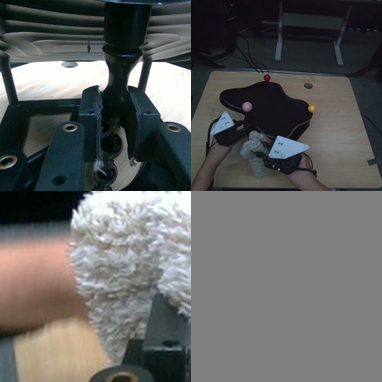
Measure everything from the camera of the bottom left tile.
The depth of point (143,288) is 10.0 centimeters.
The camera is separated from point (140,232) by 9.6 centimeters.
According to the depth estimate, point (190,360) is 8.0 centimeters from the camera.
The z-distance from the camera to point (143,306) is 10.3 centimeters.
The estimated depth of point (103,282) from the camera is 10.3 centimeters.
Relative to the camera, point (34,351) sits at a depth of 37.9 centimeters.
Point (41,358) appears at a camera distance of 37.2 centimeters.
